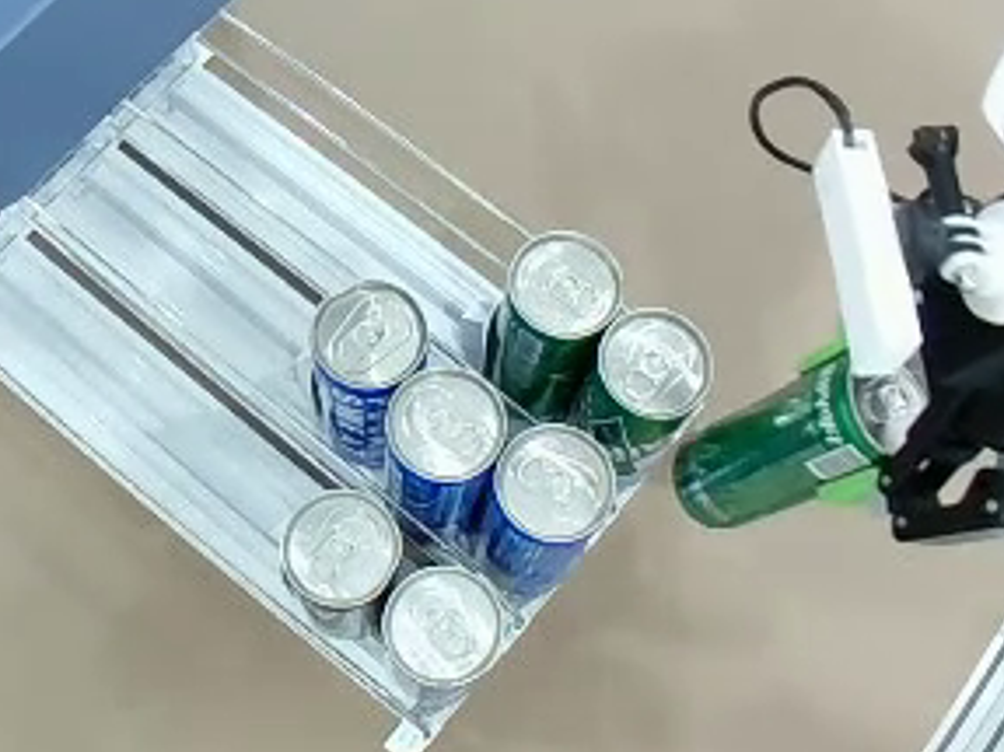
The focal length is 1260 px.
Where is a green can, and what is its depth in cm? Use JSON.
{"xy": [564, 288], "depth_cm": 54.9}
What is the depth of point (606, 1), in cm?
74.9
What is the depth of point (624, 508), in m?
0.670
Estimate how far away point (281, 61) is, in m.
0.735
